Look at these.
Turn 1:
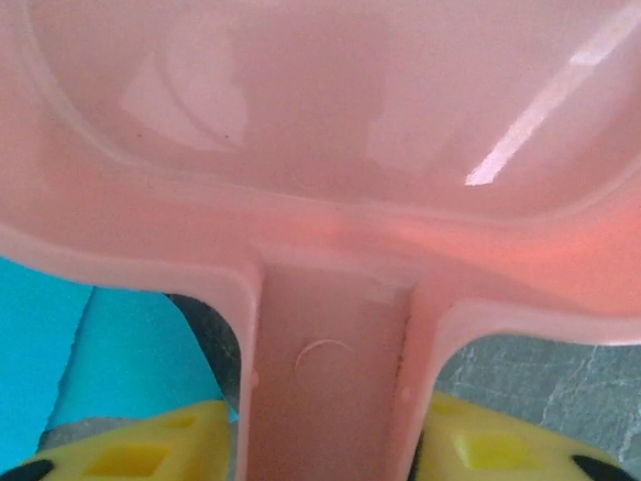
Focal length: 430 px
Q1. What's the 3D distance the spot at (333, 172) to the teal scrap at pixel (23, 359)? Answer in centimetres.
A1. 8.2 cm.

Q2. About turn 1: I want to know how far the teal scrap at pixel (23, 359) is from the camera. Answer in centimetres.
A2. 9.5 cm.

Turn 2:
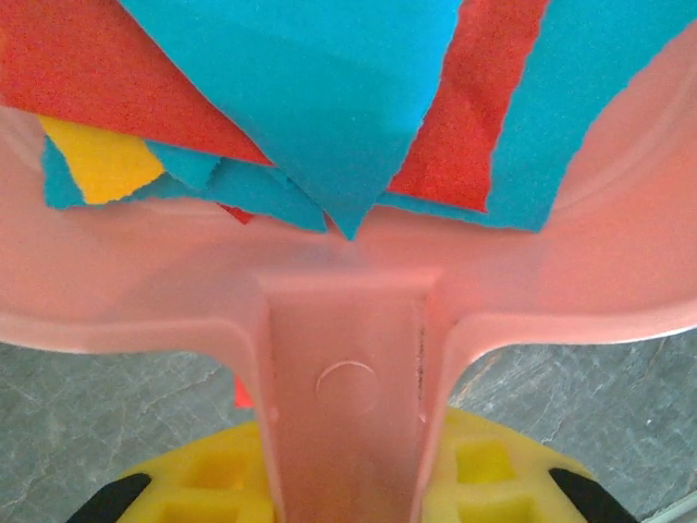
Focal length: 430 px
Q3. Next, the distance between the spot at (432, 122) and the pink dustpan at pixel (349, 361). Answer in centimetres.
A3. 3.9 cm.

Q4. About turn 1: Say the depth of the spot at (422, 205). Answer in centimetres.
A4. 8.1 cm.

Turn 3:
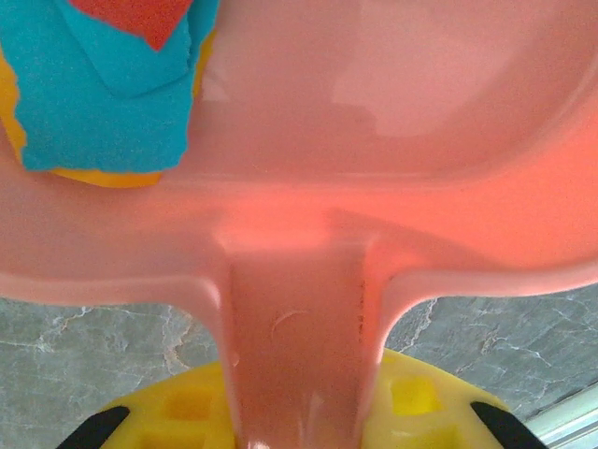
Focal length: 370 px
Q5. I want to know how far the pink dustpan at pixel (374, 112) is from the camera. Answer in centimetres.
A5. 7.5 cm.

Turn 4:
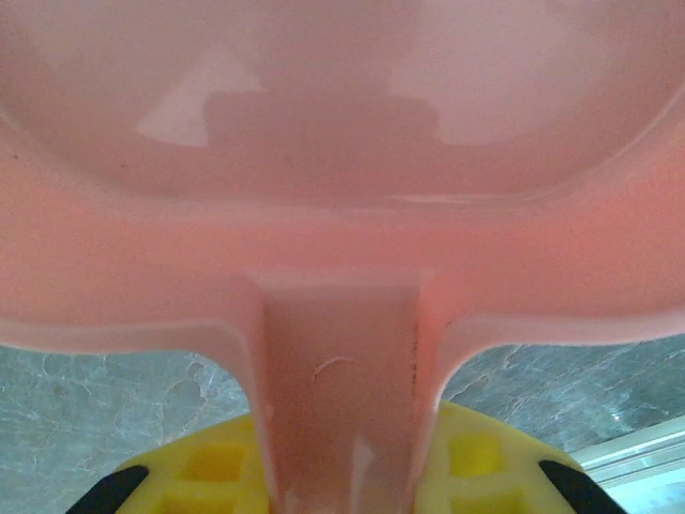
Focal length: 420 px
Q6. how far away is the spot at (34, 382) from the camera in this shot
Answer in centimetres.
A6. 16.0 cm.

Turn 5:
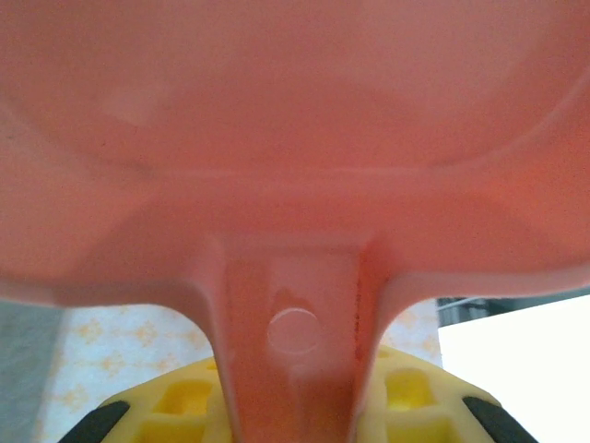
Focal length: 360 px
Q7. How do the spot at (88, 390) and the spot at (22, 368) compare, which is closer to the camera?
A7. The spot at (22, 368).

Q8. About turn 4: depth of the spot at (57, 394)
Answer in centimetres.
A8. 16.7 cm.

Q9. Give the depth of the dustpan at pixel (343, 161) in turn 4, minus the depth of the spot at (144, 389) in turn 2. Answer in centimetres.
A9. -24.3 cm.

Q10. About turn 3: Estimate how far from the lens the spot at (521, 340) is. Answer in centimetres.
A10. 14.4 cm.

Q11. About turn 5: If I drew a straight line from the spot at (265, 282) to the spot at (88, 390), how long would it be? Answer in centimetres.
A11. 93.5 cm.

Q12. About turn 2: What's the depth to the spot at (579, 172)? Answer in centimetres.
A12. 7.5 cm.

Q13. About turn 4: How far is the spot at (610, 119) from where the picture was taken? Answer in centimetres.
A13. 7.4 cm.

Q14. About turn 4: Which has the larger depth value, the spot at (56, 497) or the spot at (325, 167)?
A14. The spot at (56, 497).

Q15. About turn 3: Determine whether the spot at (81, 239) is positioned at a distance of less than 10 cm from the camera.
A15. Yes.

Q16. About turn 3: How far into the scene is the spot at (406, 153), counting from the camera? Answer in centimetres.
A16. 7.7 cm.

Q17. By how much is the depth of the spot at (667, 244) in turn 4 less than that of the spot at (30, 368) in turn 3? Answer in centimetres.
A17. 6.4 cm.

